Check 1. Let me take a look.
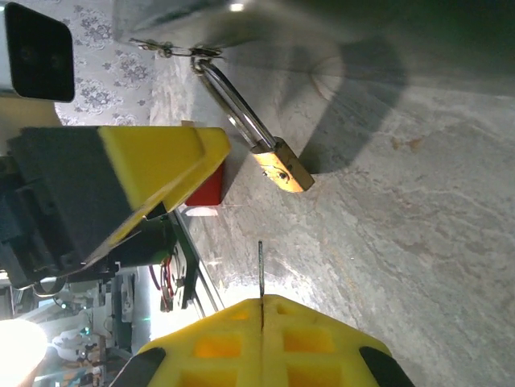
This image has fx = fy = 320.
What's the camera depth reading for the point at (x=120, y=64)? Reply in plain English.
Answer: Its depth is about 57.4 cm.
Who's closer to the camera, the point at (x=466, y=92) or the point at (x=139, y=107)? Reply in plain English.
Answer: The point at (x=466, y=92) is the nearer one.
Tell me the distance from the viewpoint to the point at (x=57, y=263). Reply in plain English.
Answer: I'd estimate 11.4 cm.
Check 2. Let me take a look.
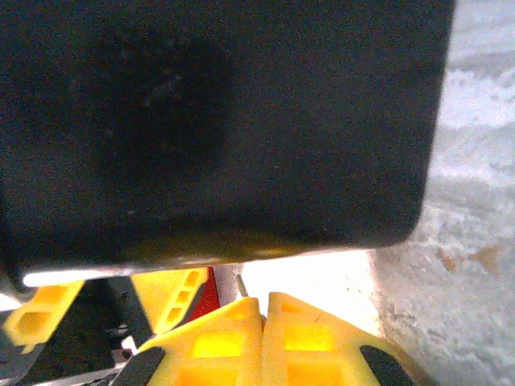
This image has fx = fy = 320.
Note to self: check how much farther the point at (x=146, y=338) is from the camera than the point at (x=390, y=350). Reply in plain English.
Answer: About 10.4 cm further away.
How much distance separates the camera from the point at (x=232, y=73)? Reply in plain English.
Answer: I'd say 5.4 cm.
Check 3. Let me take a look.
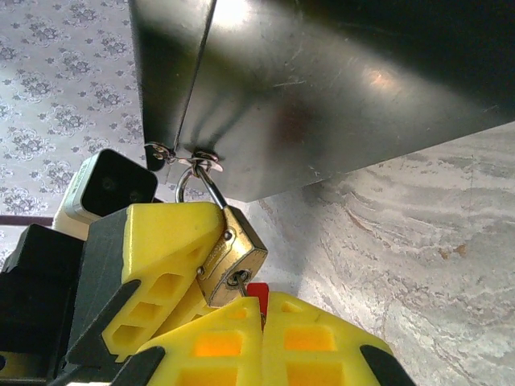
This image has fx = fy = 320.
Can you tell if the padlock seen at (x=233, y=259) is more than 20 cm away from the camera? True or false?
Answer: False.
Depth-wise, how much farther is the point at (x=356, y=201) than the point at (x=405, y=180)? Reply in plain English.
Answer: 3.4 cm farther.
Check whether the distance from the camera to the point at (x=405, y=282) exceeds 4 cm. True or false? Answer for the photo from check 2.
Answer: True.
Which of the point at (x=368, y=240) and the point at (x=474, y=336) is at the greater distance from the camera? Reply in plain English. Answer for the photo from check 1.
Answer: The point at (x=368, y=240), by depth.
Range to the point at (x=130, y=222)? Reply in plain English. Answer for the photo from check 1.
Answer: Roughly 11.6 cm.
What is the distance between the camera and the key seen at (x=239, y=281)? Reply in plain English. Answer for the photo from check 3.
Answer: The key seen at (x=239, y=281) sits about 10.7 cm away.
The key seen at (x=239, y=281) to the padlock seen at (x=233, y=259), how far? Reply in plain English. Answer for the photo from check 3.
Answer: 1.0 cm
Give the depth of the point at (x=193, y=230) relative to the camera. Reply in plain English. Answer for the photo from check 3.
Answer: I'd estimate 10.6 cm.
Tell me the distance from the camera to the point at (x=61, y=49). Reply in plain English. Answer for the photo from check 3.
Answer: Its depth is about 62.3 cm.
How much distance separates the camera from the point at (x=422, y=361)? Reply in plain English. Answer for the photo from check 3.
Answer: Somewhere near 12.3 cm.
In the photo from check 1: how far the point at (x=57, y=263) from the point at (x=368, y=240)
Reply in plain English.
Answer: About 11.7 cm apart.
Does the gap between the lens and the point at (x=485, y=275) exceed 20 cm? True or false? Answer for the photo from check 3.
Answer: False.
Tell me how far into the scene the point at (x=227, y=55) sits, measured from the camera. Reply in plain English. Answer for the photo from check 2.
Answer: It's 5.3 cm away.
